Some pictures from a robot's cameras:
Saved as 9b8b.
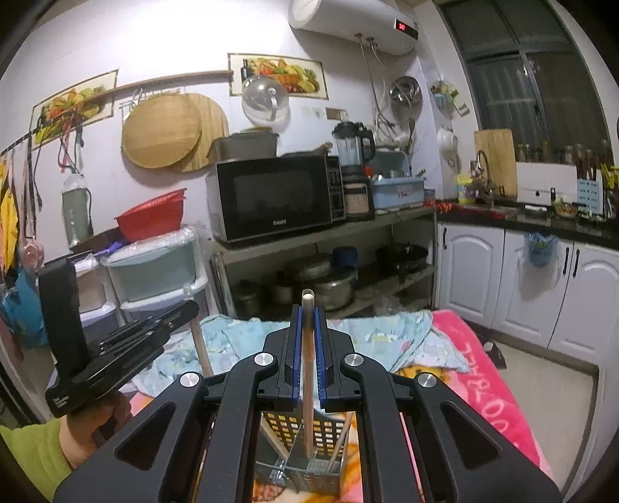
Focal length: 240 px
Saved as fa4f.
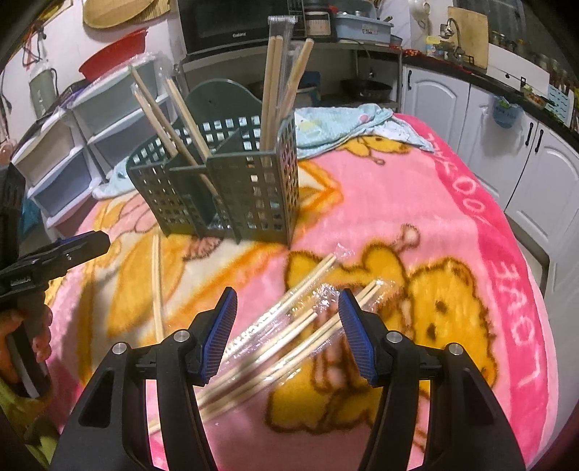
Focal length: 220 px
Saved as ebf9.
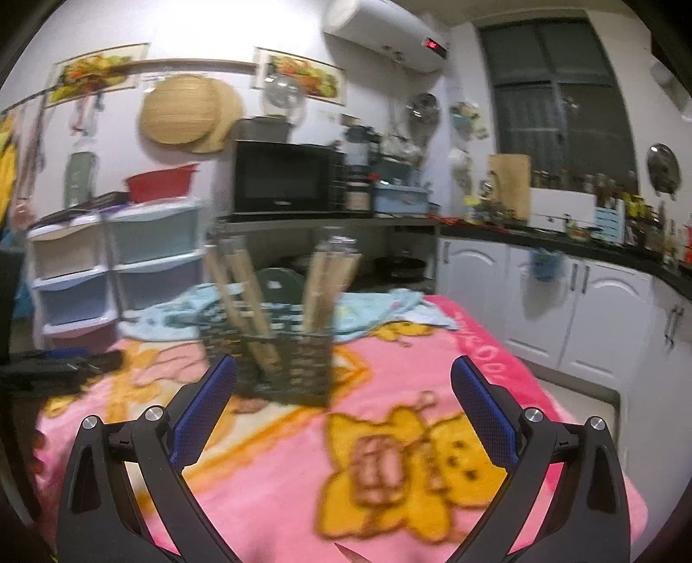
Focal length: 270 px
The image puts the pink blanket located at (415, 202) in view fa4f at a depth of 25.0 cm.
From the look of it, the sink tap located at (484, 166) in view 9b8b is 111.9 cm from the camera.
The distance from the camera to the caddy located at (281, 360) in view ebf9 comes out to 29.2 cm.
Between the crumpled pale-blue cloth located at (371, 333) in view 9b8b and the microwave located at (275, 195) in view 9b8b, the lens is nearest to the crumpled pale-blue cloth.
